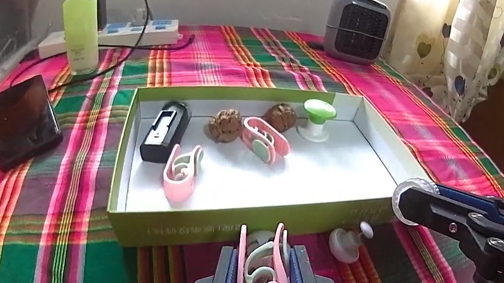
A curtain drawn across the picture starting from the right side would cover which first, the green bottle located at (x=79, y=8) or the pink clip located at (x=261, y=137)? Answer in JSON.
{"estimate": "the pink clip"}
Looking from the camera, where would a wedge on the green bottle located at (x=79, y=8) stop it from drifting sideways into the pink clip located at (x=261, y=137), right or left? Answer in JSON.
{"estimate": "right"}
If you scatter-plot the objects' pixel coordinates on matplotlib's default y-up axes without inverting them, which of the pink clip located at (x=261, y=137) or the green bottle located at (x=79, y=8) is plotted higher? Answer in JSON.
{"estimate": "the pink clip"}
